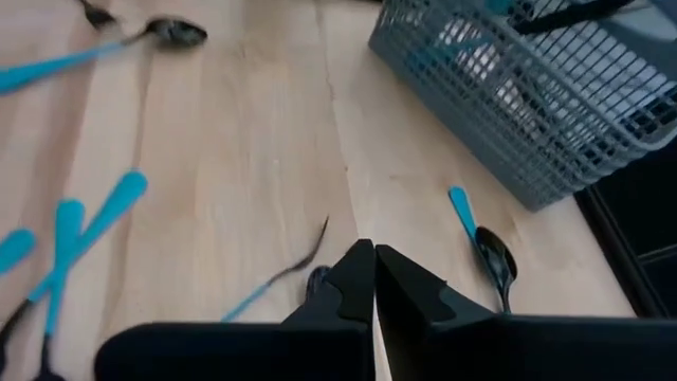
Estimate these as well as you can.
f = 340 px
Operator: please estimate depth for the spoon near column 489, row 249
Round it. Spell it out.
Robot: thirteen inches
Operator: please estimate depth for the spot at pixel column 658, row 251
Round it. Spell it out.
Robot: forty-five inches
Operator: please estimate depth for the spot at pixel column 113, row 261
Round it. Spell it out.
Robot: ten inches
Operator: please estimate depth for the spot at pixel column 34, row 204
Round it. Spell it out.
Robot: ten inches
